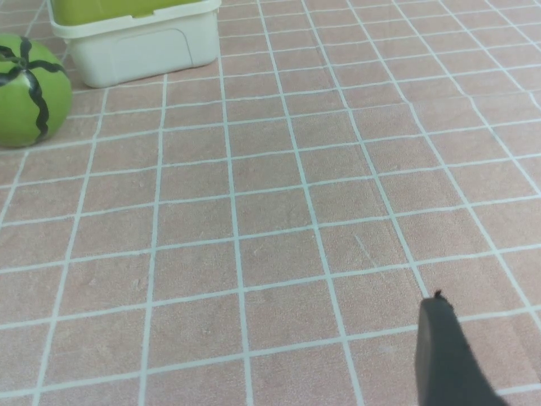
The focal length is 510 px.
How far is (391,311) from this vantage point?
0.259 m

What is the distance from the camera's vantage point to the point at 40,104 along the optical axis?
14.60 inches

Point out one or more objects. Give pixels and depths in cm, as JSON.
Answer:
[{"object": "watermelon toy", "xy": [9, 88], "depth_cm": 35.6}, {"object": "green-and-white box", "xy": [136, 34], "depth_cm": 43.9}]

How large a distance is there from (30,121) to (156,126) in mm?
89

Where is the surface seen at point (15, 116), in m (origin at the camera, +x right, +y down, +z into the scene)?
(-0.174, -0.059, 0.365)

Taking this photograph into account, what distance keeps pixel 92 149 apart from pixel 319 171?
0.177m

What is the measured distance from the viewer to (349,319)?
25.8cm

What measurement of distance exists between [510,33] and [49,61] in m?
0.393

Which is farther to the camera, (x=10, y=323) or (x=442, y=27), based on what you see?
(x=442, y=27)

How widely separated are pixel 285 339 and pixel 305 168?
0.139m

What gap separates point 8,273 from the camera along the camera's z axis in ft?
1.020

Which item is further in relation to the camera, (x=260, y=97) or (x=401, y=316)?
(x=260, y=97)

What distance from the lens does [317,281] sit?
279 millimetres

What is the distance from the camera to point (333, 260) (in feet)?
0.948

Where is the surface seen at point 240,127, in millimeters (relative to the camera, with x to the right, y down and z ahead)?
(-23, -59, 402)

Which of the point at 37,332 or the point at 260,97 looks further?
the point at 260,97

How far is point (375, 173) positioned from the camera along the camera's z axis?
1.125 ft

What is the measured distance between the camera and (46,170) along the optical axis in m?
0.385
